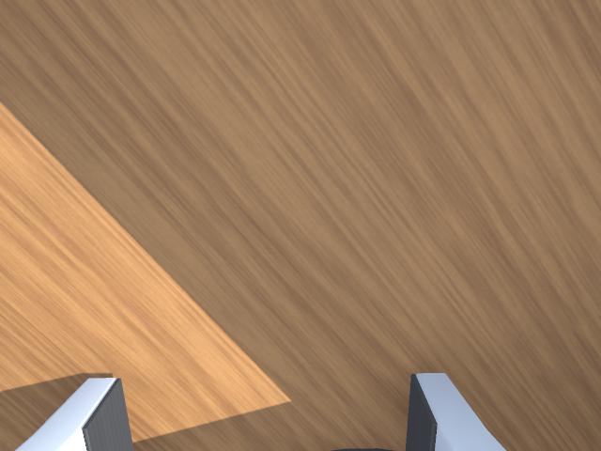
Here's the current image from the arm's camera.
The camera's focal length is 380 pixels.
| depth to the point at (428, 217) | 7.7 cm |
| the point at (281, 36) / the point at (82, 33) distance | 3.6 cm |
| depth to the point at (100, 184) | 7.6 cm |
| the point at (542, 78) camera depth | 6.8 cm |
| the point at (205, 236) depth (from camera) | 7.9 cm |
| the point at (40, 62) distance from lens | 7.0 cm |
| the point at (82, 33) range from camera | 6.8 cm |
